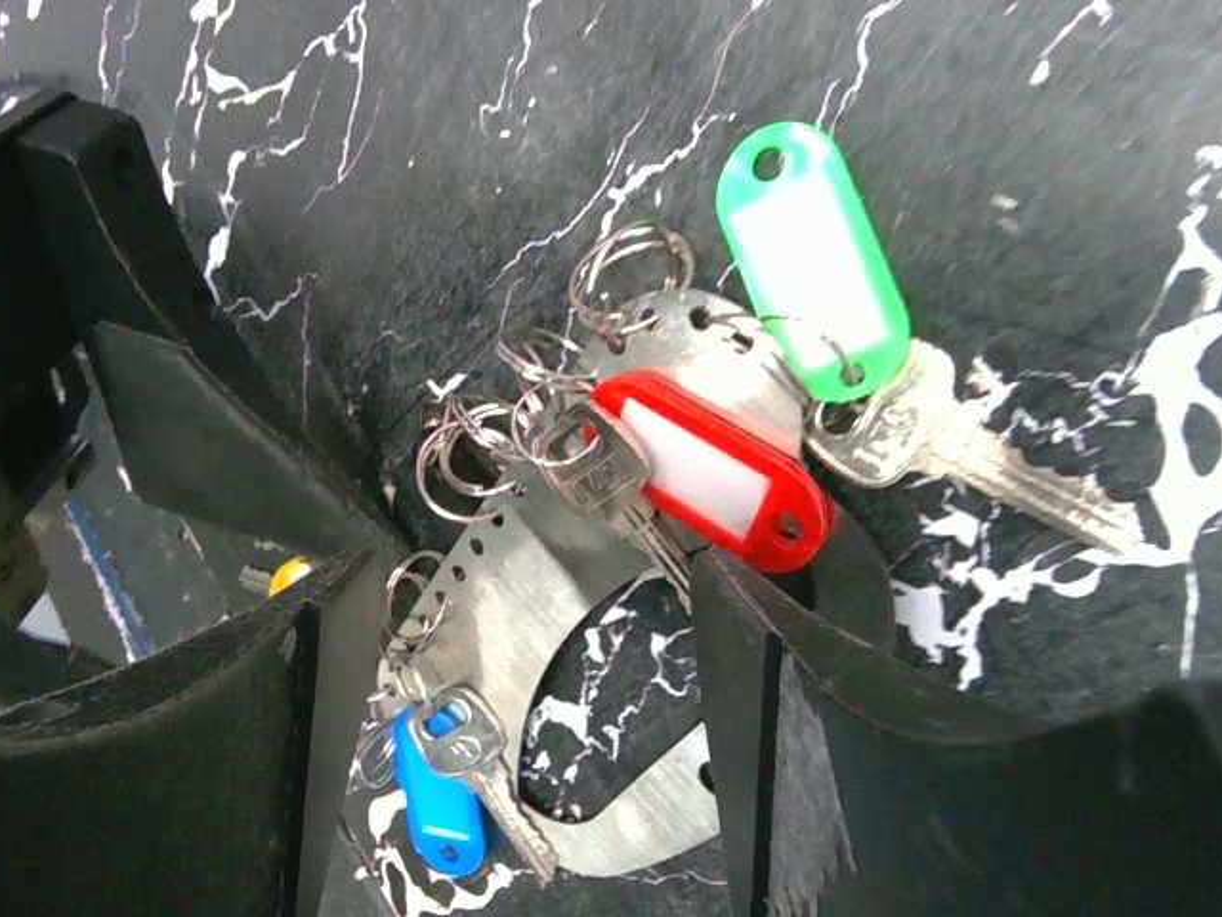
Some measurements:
1. Sorting the image centre and the silver key seen at (921, 434) by x descending, which comes first, the object or the centre?
the object
2. With only the camera's flash as light, would the blue tag seen at (442, 803) receive less flash light than the green tag seen at (797, 228)?
yes
3. Switching sharp focus from the red tag seen at (739, 491) to the blue tag seen at (442, 803), should the focus distance move farther or nearer?
farther
4. A person stands opposite the camera, facing it. Is 'reach left from the green tag seen at (797, 228)' the right advice for getting the blue tag seen at (442, 803)?
no
5. If the red tag seen at (739, 491) were in the middle of the frame, which direction, right or left, would the camera turn to put the blue tag seen at (442, 803) there instead?
left
6. If this photo were printed as a transparency, would the silver key seen at (921, 434) appear on the left or right when viewed face-down?
left
